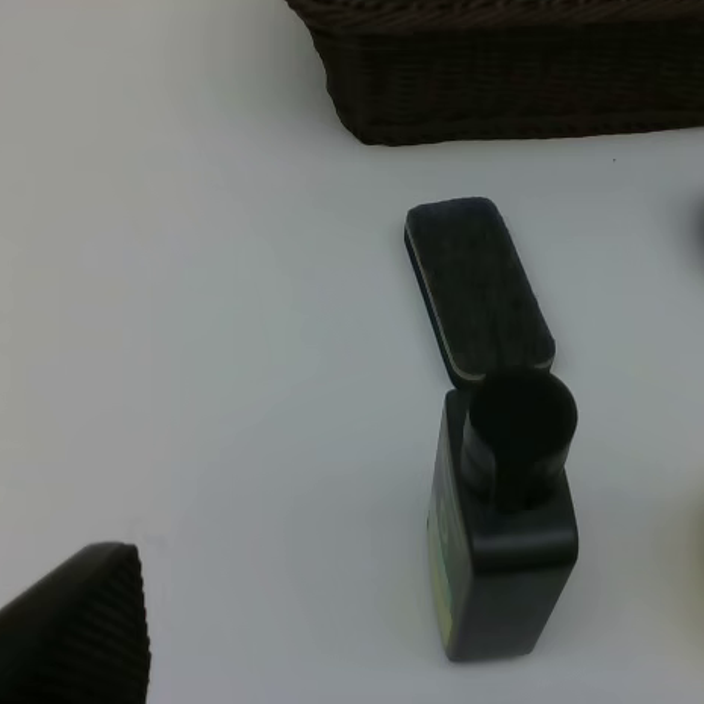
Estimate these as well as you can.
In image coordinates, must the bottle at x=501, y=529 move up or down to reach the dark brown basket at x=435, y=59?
up
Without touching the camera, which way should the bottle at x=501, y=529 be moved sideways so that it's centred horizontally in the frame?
left
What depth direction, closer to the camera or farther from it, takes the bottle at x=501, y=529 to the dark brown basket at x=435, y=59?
farther
